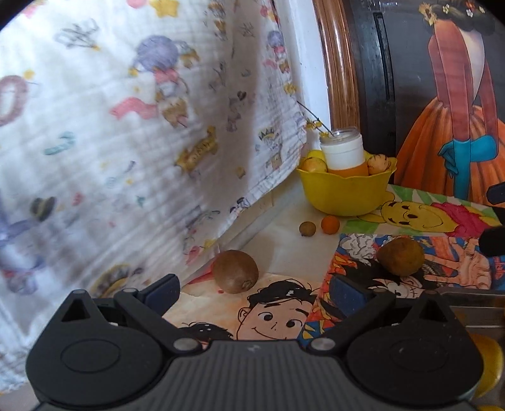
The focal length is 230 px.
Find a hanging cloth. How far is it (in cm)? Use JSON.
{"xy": [126, 126], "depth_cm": 13.8}
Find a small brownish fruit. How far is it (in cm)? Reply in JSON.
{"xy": [307, 229], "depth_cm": 39.3}
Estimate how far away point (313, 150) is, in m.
0.501
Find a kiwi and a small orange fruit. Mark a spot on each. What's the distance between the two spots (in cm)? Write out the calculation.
Kiwi: at (235, 271), depth ≈ 28.0 cm
Small orange fruit: at (330, 224), depth ≈ 39.0 cm
Difference across the image ≈ 16.3 cm
Depth difference = 39.0 − 28.0 = 11.0 cm
Straight-line distance = √(difference across the image² + depth difference²) = √(16.3² + 11.0²) = 19.7 cm
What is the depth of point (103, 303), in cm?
7.9
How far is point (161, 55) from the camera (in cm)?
14.5
